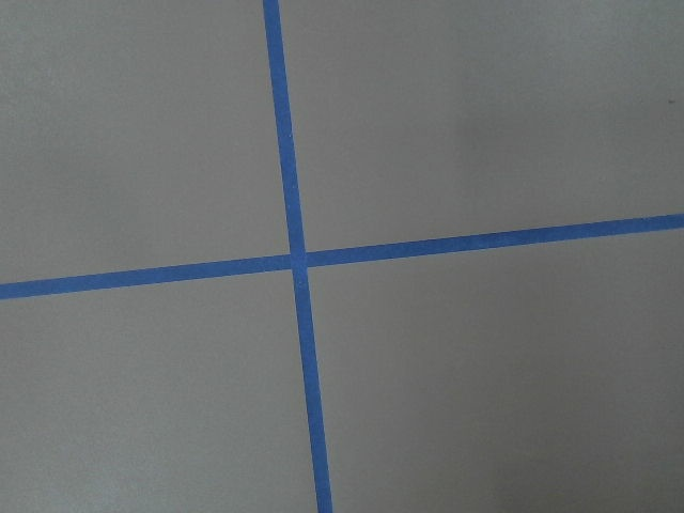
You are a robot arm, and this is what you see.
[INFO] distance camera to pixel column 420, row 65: 0.321 m
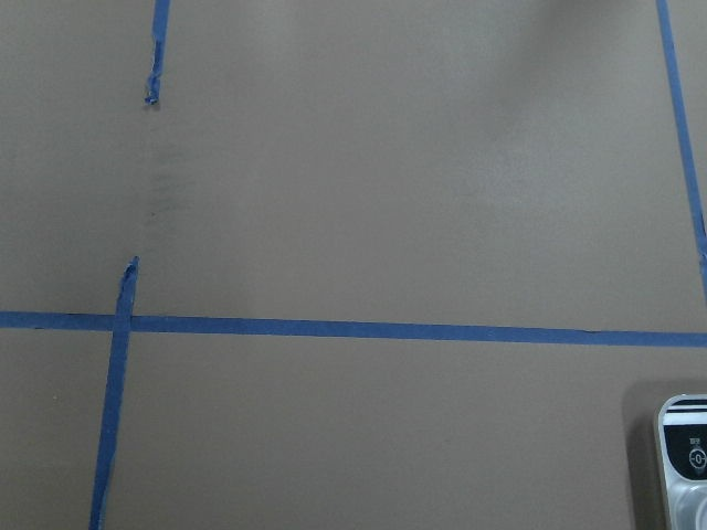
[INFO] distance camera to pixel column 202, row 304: 0.321 m
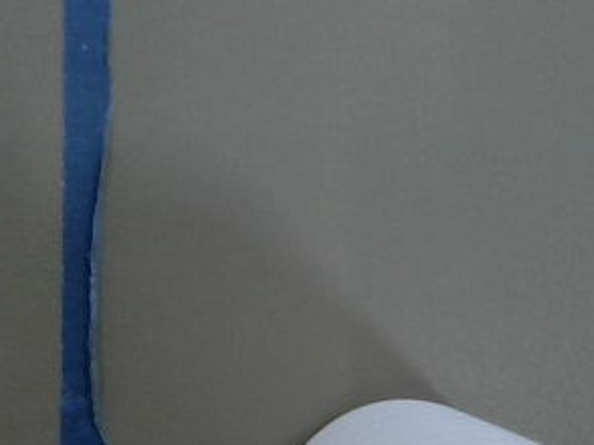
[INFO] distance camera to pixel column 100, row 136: 0.192 m
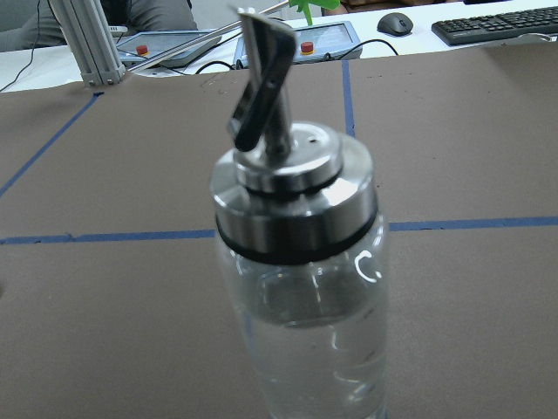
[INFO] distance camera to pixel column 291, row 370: 0.144 m
